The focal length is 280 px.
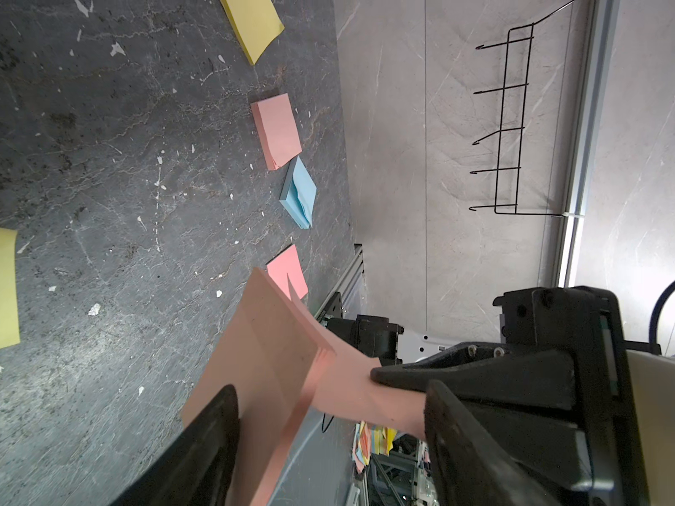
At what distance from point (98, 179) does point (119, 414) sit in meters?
0.151

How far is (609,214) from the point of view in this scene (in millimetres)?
578

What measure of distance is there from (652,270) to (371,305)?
61.3 cm

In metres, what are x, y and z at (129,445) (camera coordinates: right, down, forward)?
(-0.151, 0.130, 0.208)

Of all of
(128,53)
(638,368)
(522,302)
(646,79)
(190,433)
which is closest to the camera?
(190,433)

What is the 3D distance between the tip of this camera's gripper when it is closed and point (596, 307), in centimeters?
10.7

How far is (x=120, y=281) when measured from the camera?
0.645 feet

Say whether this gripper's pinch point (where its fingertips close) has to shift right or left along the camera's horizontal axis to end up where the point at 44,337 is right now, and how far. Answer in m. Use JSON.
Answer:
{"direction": "left", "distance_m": 0.165}

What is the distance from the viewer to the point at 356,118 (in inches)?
26.85

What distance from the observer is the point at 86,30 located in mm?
170

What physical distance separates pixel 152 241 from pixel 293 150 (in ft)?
0.759

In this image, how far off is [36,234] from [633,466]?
28.2cm

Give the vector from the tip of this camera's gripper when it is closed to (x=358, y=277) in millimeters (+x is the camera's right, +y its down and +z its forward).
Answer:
(58, 12, 673)

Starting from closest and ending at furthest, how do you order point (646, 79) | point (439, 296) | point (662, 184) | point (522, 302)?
point (522, 302) → point (646, 79) → point (662, 184) → point (439, 296)

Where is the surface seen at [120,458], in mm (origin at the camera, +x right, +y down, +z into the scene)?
(-153, 135, 202)

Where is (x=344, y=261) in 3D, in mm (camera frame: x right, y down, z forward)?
(15, 16, 659)

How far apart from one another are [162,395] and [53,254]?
0.129 m

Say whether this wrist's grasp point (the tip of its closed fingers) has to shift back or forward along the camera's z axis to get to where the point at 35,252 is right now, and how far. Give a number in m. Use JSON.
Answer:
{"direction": "forward", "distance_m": 0.056}

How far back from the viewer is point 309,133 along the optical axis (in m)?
0.474

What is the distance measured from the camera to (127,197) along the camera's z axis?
0.648 ft

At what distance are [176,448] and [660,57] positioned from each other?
0.796 meters

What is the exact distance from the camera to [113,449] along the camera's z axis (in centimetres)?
19.7

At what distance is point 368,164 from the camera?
711mm

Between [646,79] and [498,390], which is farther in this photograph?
[646,79]

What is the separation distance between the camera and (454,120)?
61.5 centimetres

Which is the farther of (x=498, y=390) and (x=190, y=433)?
(x=498, y=390)

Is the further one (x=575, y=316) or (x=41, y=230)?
(x=41, y=230)
